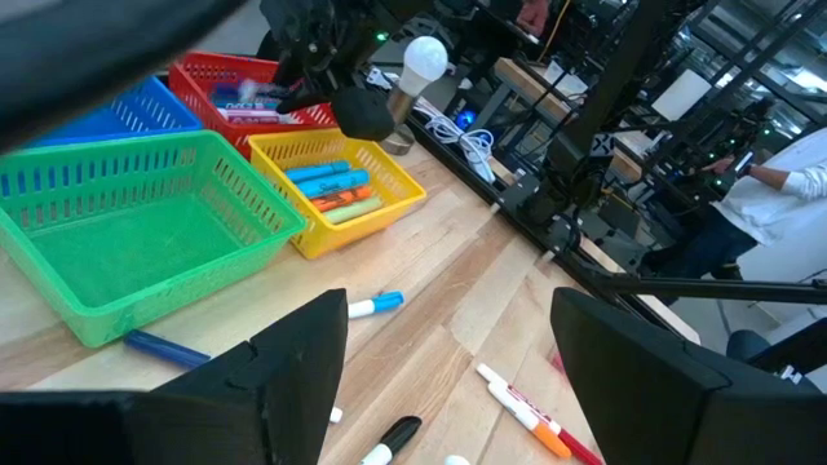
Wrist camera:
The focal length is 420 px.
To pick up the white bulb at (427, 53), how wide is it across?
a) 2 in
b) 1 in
a
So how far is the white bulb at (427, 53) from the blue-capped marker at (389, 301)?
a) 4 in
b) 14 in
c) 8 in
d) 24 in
b
